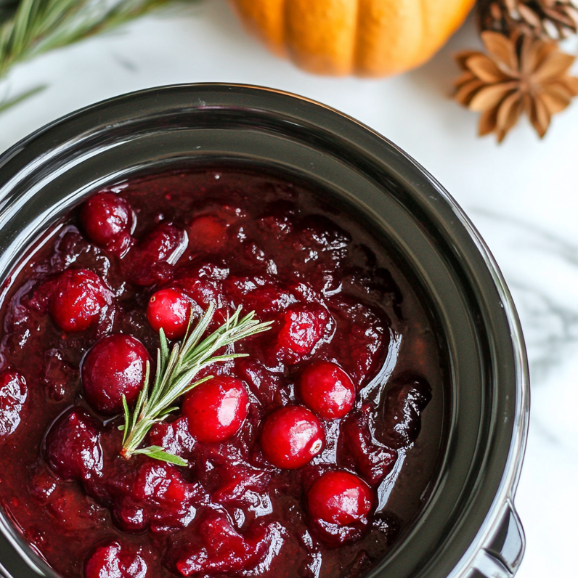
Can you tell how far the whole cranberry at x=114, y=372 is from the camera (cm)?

34.9 cm

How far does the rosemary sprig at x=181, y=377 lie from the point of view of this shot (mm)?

347 mm

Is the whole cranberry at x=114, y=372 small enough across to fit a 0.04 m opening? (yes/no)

Yes

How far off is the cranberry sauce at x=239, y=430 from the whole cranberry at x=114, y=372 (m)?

0.041 m

